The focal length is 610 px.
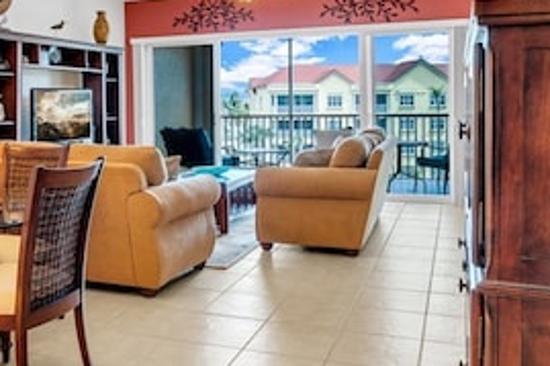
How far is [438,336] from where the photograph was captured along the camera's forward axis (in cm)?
318

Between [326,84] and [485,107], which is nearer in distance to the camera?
[485,107]

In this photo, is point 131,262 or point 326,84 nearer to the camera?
point 131,262

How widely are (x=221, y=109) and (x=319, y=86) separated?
1309mm

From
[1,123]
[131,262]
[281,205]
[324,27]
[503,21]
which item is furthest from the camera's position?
[324,27]

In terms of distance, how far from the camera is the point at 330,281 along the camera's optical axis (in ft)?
13.3

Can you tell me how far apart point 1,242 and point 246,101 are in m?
5.20

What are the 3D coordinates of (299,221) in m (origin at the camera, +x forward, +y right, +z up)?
(4.63, 0.16, -0.26)

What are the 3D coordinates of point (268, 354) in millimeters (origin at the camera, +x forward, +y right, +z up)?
(2929, -42, -766)

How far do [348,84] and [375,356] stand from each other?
15.9 feet

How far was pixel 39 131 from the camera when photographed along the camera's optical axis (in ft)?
19.2

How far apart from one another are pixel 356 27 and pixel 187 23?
2.16 metres

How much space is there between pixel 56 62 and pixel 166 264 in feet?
11.4

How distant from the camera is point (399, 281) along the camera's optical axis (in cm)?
408

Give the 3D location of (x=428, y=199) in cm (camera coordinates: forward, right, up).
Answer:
(704, 167, -14)

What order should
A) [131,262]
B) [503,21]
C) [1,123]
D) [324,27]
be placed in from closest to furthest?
[503,21] → [131,262] → [1,123] → [324,27]

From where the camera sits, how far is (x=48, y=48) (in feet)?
19.6

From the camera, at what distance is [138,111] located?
7.93 metres

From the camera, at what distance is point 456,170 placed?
683cm

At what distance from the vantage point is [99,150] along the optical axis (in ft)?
12.3

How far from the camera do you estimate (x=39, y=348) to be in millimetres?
2953

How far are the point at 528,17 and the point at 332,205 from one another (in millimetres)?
3412

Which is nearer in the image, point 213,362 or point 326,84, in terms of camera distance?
point 213,362
